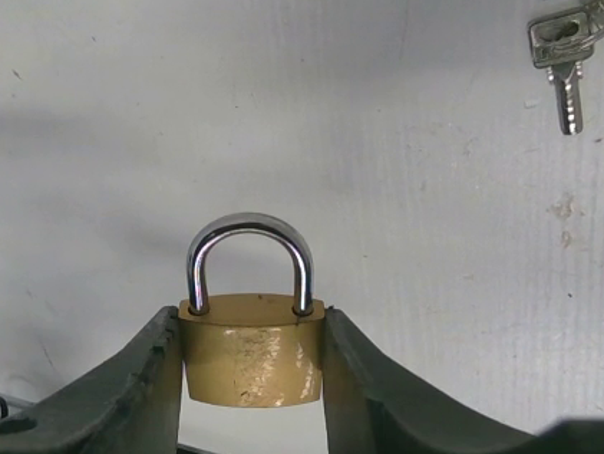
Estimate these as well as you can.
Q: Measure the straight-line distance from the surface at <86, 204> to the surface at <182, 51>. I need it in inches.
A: 4.7 inches.
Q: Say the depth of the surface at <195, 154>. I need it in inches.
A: 10.6 inches.
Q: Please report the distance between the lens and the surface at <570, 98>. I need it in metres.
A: 0.197 metres.
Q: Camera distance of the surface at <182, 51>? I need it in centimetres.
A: 24.4 centimetres.
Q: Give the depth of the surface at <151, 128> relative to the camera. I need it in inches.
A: 10.6 inches.
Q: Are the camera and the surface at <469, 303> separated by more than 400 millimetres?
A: No.
